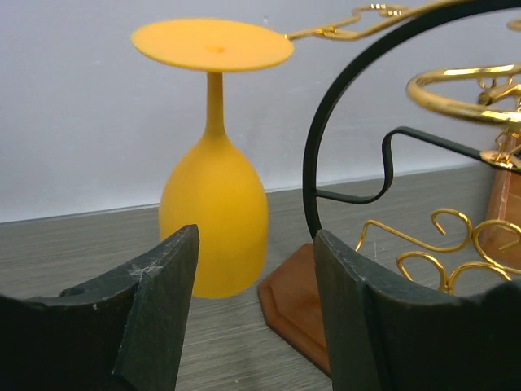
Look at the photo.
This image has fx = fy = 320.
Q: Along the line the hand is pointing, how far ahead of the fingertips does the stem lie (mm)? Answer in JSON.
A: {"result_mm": 60}
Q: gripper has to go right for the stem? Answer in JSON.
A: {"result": false}
